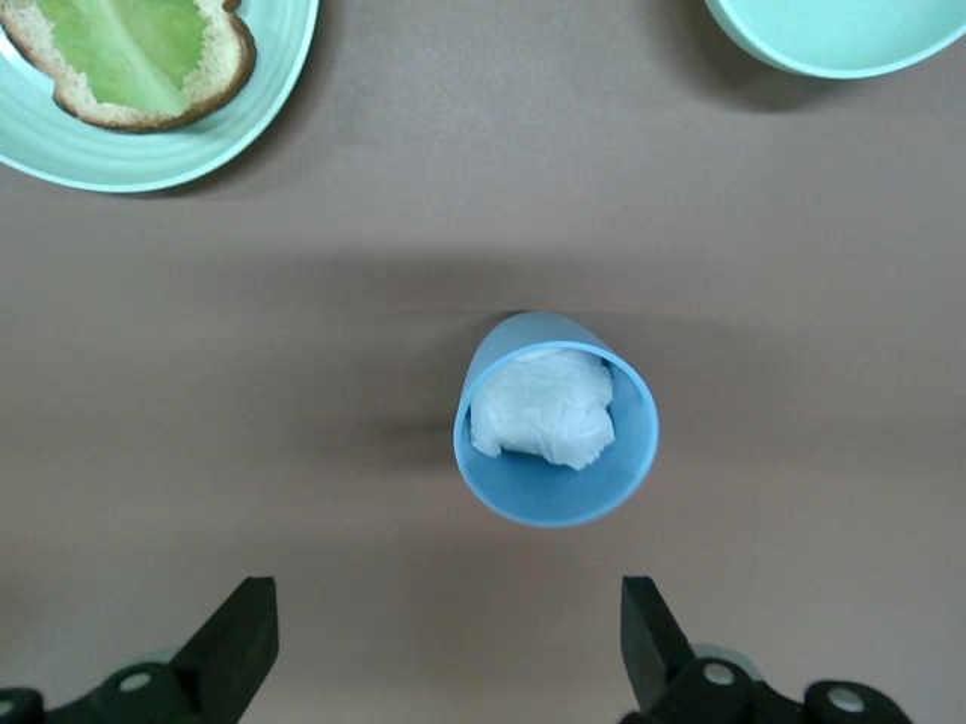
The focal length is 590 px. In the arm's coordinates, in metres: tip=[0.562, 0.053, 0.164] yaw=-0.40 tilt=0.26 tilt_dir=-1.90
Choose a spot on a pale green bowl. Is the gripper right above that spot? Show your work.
Pale green bowl: at (821, 46)
Spot straight below the gripper: (458, 448)
Gap right in the image: about 0.164 m
Gap up in the image: about 0.159 m
Image right, in the arm's axes = (cos(yaw), sin(yaw)) = (cos(-0.40), sin(-0.40)) = (0.921, -0.389)
Image up, in the arm's axes = (-sin(yaw), cos(yaw)) = (0.389, 0.921)
Move = gap right * image right + gap up * image up = 0.164 * (0.921, -0.389) + 0.159 * (0.389, 0.921) = (0.213, 0.083) m
Goal = tip + move = (0.562, 0.053) + (0.213, 0.083) = (0.775, 0.136) m
Distance to move = sqrt(0.213^2 + 0.083^2) = 0.229 m
Lined up (within 0.02 m)? 0.229 >= 0.02, so no
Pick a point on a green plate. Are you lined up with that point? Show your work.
Green plate: at (227, 127)
Spot straight below the gripper: (458, 448)
Gap right in the image: about -0.105 m
Gap up in the image: about 0.132 m
Image right, in the arm's axes = (cos(yaw), sin(yaw)) = (cos(-0.40), sin(-0.40)) = (0.921, -0.389)
Image up, in the arm's axes = (-sin(yaw), cos(yaw)) = (0.389, 0.921)
Move = gap right * image right + gap up * image up = -0.105 * (0.921, -0.389) + 0.132 * (0.389, 0.921) = (-0.045, 0.162) m
Goal = tip + move = (0.562, 0.053) + (-0.045, 0.162) = (0.517, 0.215) m
Distance to move = sqrt((-0.045)^2 + 0.162^2) = 0.168 m
Lined up (within 0.02 m)? 0.168 >= 0.02, so no
